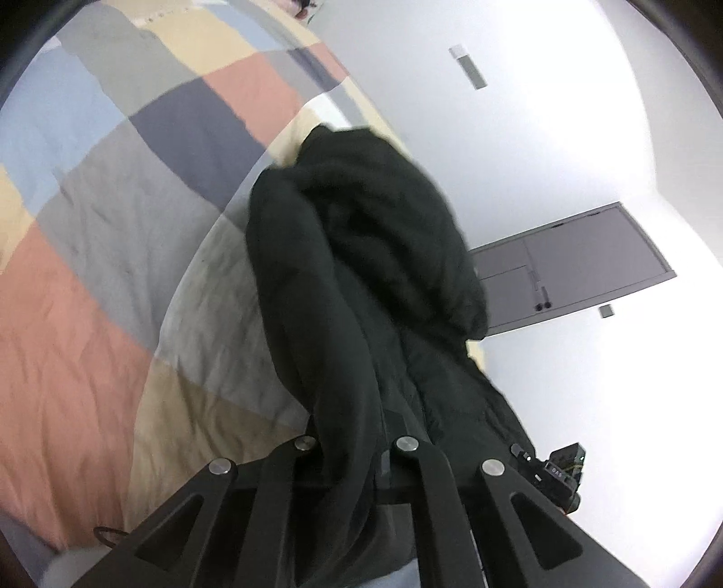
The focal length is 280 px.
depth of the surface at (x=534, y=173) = 62.2 inches
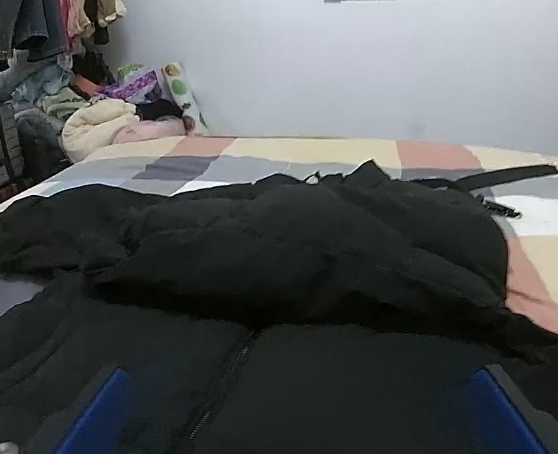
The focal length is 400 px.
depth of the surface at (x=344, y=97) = 74.2 inches
